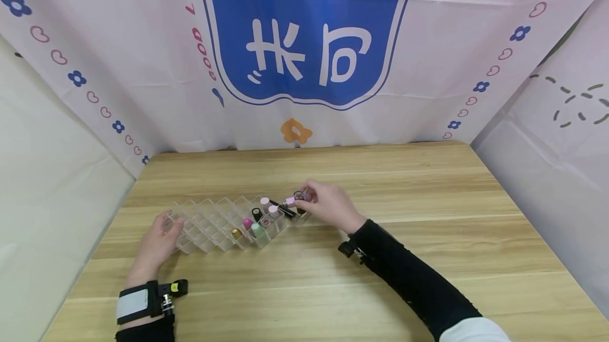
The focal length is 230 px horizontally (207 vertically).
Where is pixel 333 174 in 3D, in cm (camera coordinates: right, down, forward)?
(6.0, 1.0, 64.3)

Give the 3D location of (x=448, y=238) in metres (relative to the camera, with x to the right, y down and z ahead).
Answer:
(0.311, 0.170, 0.521)

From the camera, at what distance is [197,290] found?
0.45 metres

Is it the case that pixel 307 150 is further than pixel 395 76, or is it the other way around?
pixel 307 150

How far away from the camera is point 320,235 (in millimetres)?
534

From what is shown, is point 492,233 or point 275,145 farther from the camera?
point 275,145

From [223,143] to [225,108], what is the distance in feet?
0.50

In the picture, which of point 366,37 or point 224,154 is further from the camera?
point 224,154

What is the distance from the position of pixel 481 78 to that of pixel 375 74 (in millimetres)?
295

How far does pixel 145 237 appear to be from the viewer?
0.43 m

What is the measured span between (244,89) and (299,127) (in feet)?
0.61

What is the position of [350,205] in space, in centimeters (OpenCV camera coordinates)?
(7.2, 7.1, 43.2)

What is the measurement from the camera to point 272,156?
696 millimetres

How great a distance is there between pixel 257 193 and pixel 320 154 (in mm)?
237

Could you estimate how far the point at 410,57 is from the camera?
0.53 m

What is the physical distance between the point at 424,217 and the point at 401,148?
10.76 inches

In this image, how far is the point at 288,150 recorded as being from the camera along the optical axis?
719mm

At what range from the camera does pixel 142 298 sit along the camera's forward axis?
360 millimetres

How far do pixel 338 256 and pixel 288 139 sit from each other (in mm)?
395

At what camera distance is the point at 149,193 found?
1.965 ft

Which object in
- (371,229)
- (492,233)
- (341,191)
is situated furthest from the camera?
(492,233)

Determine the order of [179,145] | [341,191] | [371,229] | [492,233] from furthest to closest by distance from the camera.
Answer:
1. [179,145]
2. [492,233]
3. [341,191]
4. [371,229]

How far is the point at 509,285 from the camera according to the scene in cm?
44.4
